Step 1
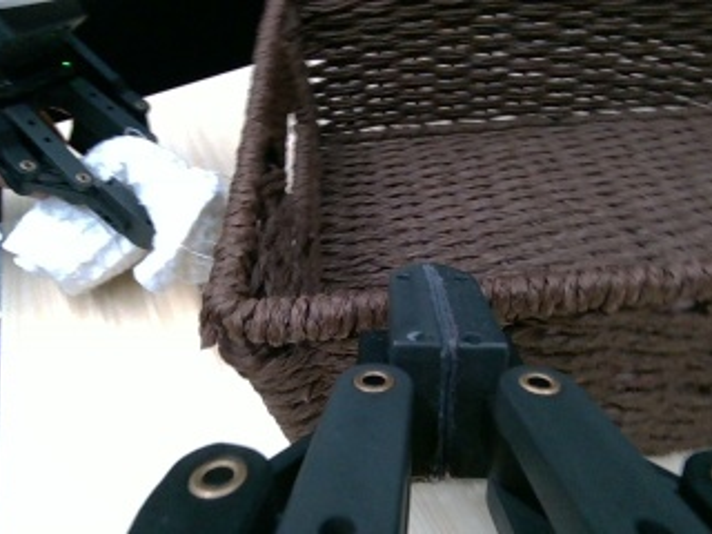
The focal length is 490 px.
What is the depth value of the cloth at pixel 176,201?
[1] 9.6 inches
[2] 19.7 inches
[1]
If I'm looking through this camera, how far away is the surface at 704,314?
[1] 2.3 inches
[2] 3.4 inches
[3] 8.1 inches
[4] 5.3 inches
[4]
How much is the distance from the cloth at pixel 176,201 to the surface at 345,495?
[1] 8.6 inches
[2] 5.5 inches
[1]
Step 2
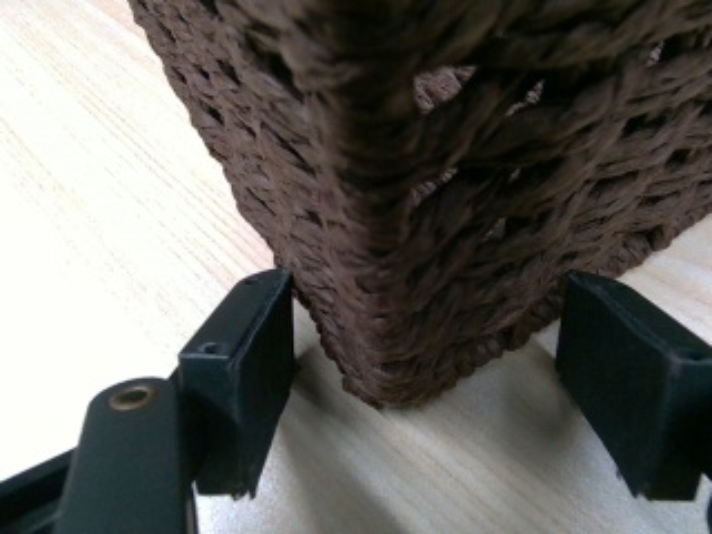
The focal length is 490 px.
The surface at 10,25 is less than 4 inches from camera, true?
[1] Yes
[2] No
[2]
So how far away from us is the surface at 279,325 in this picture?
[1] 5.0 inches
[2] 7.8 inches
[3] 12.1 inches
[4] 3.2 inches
[4]
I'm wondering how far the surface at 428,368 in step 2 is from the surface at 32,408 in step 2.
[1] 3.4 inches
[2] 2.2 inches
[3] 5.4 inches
[1]
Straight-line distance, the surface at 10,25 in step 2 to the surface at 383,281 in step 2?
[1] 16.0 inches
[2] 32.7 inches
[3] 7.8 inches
[3]
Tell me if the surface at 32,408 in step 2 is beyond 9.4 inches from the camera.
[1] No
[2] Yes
[1]
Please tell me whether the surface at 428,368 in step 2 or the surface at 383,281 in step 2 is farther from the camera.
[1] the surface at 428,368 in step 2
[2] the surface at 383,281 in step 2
[1]
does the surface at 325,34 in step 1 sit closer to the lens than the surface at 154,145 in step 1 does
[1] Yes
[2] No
[2]
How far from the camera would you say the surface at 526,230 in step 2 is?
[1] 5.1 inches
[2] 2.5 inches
[2]
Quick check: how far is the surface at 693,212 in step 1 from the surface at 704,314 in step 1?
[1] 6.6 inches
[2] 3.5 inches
[1]
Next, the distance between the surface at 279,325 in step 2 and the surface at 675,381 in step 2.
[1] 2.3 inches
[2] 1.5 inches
[1]
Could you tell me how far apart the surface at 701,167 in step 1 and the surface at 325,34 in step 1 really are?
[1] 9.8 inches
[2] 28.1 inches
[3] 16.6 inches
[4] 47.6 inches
[1]
